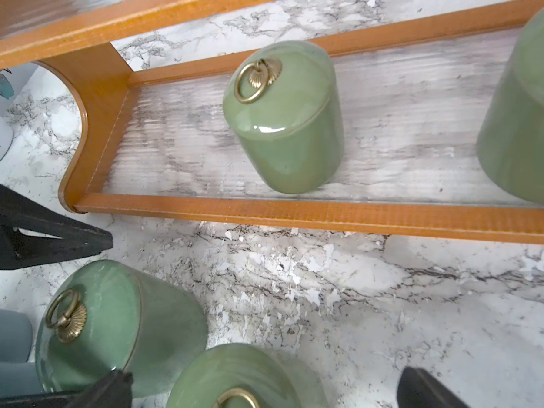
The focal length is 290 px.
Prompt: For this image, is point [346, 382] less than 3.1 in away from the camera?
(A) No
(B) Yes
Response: (A)

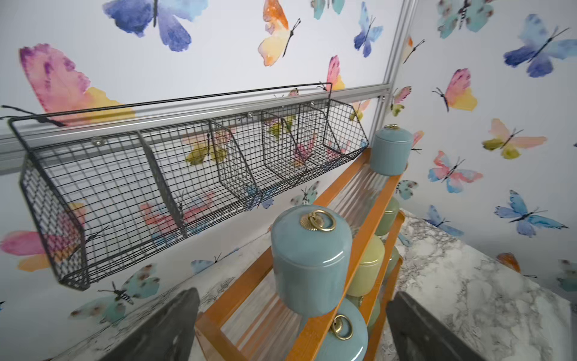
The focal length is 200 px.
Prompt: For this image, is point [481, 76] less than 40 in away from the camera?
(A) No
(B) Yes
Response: (B)

